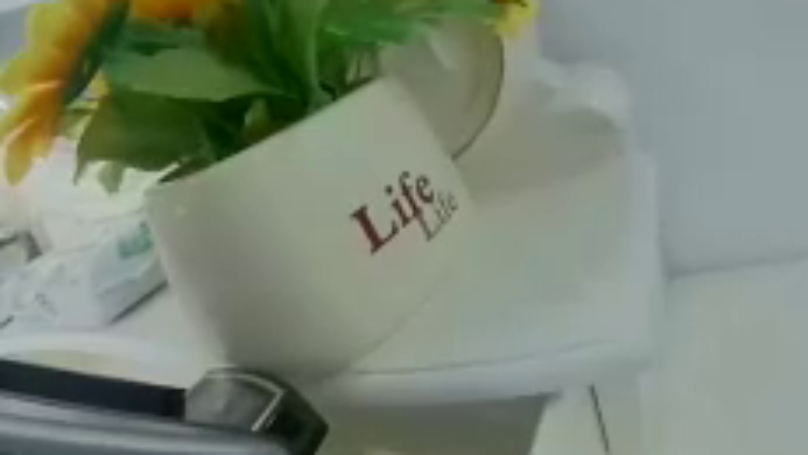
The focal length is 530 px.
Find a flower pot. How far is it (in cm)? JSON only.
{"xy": [313, 243], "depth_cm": 16.0}
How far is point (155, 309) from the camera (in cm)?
31.2
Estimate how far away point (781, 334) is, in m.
0.211
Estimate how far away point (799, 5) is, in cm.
18.7
